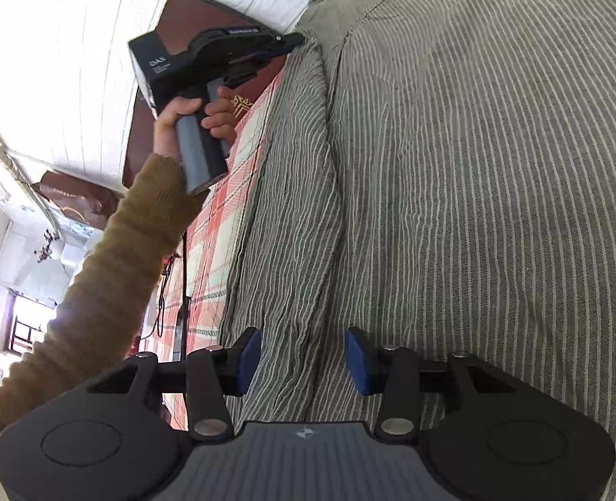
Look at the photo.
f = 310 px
Between the shirt @ [487, 194] and the mustard sleeve @ [117, 271], which is at greater depth? Answer in a sentence.
Answer: From the camera's viewpoint, the farther of the shirt @ [487, 194] and the mustard sleeve @ [117, 271] is the mustard sleeve.
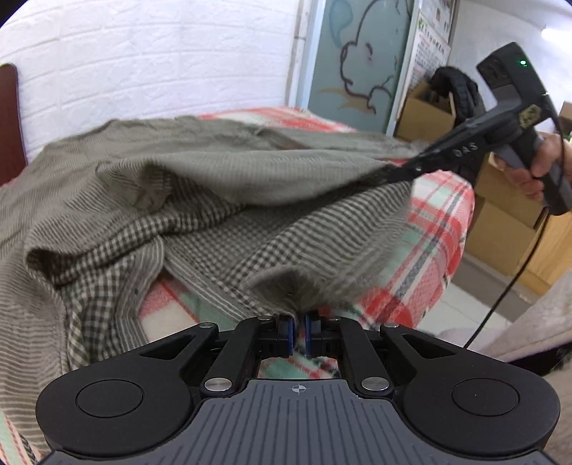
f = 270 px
Between the surface at [446, 317] and the white brick wall @ [143, 64], which is at greater depth? Answer in a sentence.
Answer: From the camera's viewpoint, the farther of the surface at [446, 317] and the white brick wall @ [143, 64] is the surface at [446, 317].
